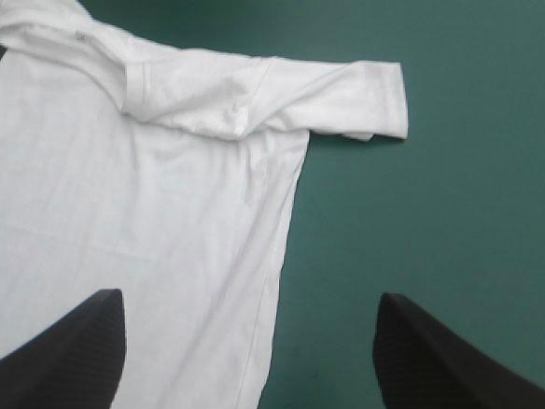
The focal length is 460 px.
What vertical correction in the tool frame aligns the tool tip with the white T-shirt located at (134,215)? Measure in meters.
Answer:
down 0.094 metres
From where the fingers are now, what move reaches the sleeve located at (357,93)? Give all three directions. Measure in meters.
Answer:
right 0.112 metres, up 0.010 metres, forward 0.376 metres
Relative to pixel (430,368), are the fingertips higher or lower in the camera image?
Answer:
higher
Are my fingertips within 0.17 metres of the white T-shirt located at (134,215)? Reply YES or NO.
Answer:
NO
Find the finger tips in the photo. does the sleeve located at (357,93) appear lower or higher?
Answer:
higher
